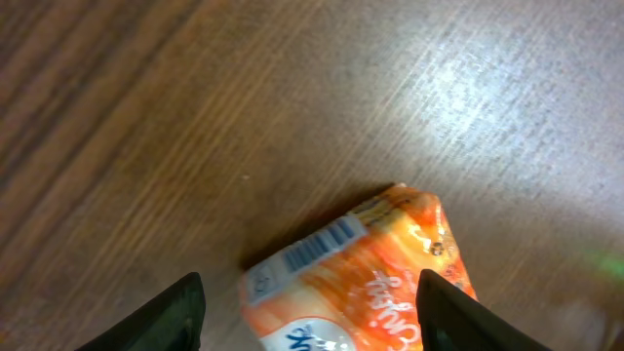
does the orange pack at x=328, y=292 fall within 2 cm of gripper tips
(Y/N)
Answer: Y
